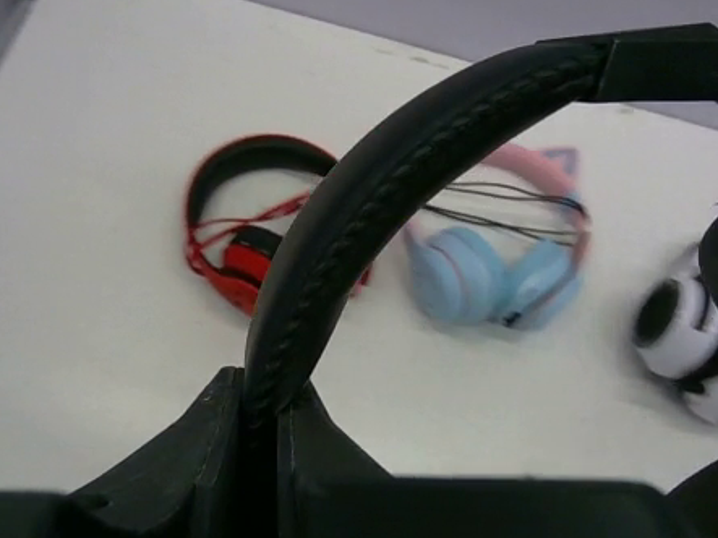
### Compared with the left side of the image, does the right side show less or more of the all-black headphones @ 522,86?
More

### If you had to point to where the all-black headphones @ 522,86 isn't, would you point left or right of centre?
Left

